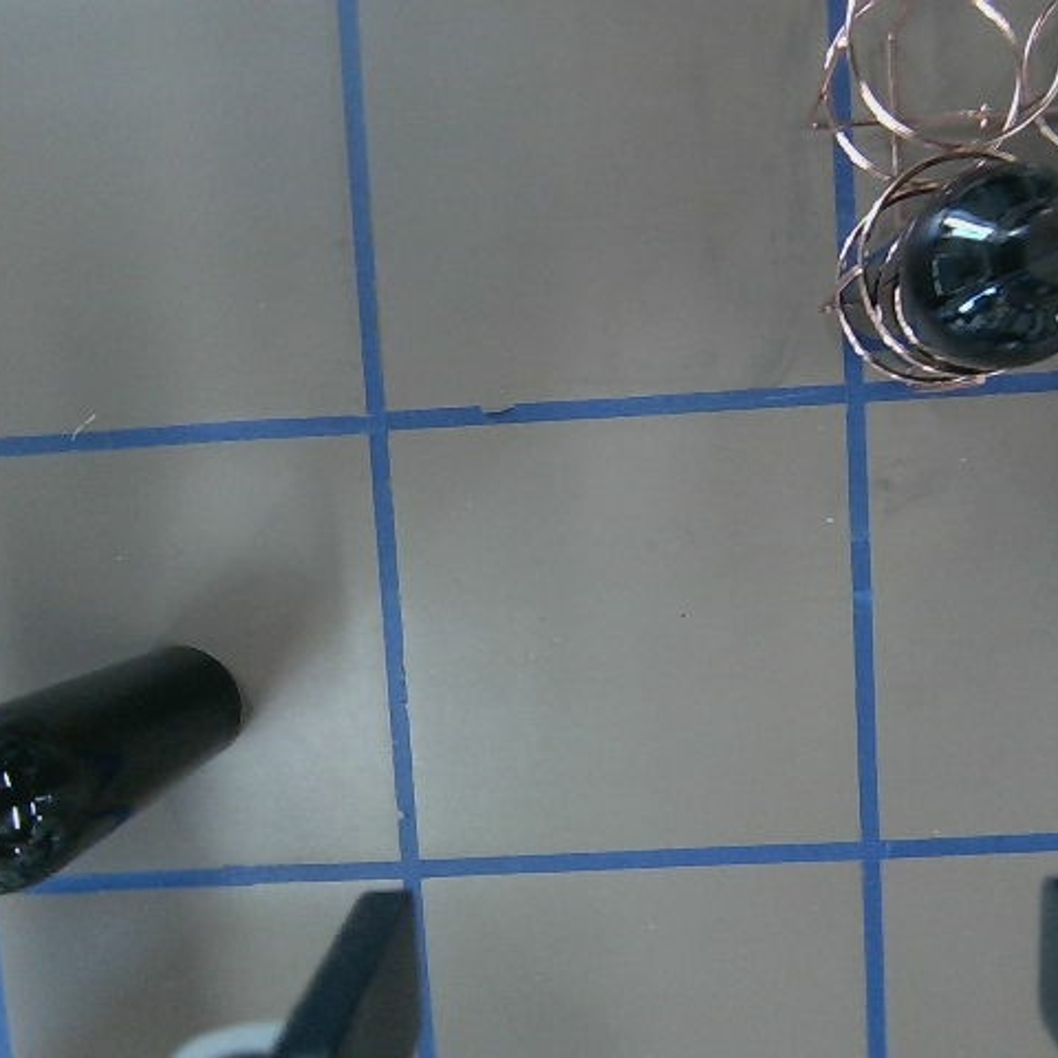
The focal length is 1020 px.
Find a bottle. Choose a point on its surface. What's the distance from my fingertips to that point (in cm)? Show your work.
Where the fingertips would meet: at (723, 905), depth ≈ 16.0 cm
Bottle: at (47, 770), depth ≈ 38.8 cm
Forward = object depth − fingertip depth = 38.8 − 16.0 = 22.8 cm
Right of the fingertips ≈ -24.3 cm
Down from the fingertips ≈ 3.5 cm
Total distance = √(forward² + right² + down²) = √(22.8² + (-24.3)² + 3.5²) = 33.5 cm
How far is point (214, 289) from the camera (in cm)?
52.1
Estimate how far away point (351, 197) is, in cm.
51.4
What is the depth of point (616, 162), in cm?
50.8
